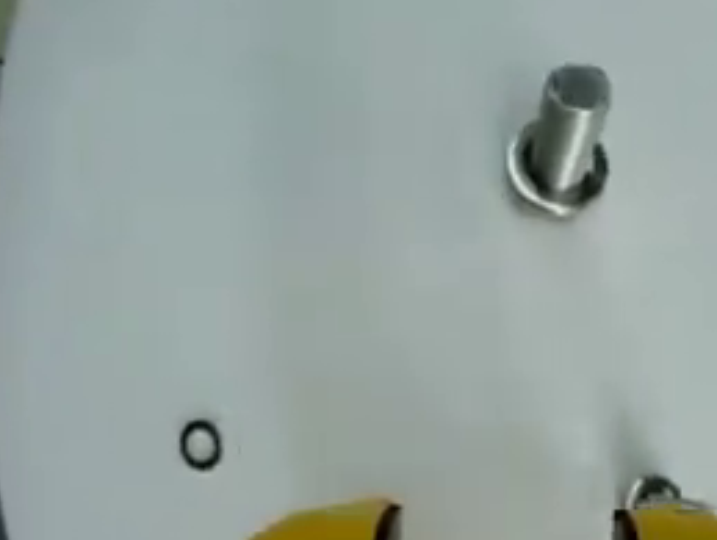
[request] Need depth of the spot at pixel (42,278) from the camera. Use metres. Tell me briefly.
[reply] Approximately 0.239m.
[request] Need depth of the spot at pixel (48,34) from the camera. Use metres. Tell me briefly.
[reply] Approximately 0.289m.
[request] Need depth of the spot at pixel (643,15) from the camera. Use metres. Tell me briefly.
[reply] Approximately 0.222m.
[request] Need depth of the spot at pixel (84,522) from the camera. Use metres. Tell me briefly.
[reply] Approximately 0.204m.
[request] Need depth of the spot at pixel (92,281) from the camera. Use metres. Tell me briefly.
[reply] Approximately 0.233m.
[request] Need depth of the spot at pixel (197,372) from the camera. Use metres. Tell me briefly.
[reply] Approximately 0.212m.
